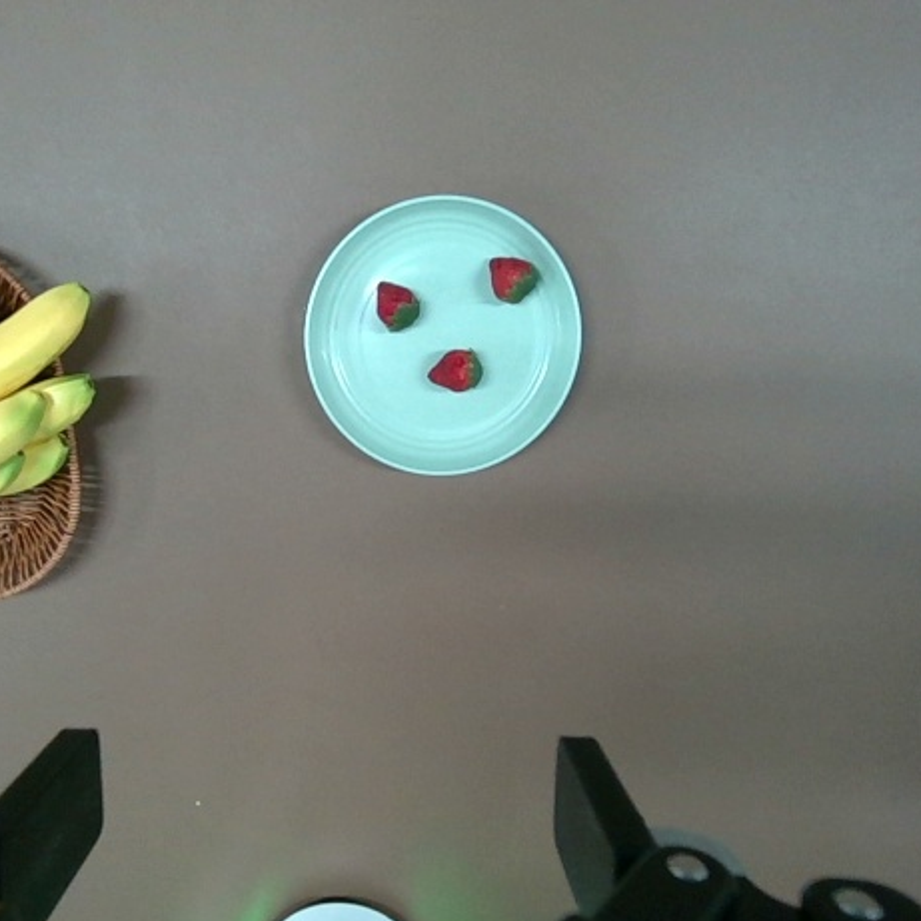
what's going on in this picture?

a gripper is over a gray surface with three strawberries on a light turquoise plate and a wicker basket of bananas off to the left.

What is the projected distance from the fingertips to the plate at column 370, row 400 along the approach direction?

Around 43.1 cm

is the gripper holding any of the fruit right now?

no, it isn't

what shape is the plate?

round

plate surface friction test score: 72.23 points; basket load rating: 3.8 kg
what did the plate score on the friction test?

72.23 points

